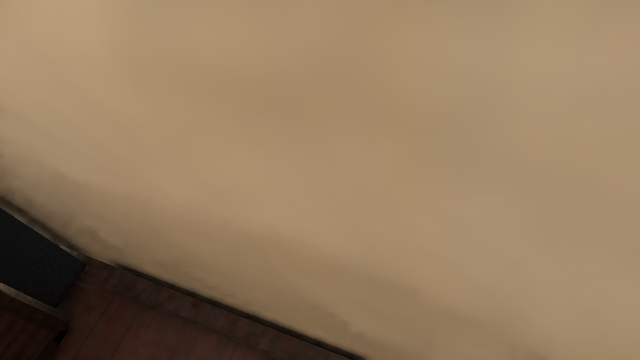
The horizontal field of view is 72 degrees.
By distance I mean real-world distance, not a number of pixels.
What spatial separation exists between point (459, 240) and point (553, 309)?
157mm

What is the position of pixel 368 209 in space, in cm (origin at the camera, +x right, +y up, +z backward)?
(5.3, -3.2, -48.4)

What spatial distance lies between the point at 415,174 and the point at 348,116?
0.273 ft

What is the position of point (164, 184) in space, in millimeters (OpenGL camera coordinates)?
(-237, -7, -678)

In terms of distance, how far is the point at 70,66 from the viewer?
0.48m

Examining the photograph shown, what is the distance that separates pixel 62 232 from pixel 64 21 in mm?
1264

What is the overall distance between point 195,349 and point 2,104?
39.02 inches

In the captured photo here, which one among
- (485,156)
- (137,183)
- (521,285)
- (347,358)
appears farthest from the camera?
(347,358)

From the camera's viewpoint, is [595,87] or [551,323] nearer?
[595,87]

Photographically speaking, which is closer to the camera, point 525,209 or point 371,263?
point 525,209

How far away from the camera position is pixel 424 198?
16.58 inches

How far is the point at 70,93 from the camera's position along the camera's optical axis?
539 millimetres

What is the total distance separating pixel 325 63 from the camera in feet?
1.06

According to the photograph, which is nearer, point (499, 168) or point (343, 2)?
point (343, 2)

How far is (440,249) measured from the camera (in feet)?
1.63

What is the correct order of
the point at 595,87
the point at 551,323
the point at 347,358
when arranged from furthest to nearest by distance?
the point at 347,358
the point at 551,323
the point at 595,87

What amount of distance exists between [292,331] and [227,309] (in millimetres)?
261

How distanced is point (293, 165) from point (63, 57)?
0.883 ft

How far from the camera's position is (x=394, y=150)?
0.38 m

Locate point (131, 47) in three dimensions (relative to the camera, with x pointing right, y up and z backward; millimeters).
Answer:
(-172, 121, -404)

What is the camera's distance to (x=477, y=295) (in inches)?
22.08

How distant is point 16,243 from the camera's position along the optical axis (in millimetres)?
1412

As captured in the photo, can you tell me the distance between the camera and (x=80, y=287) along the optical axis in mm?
1630
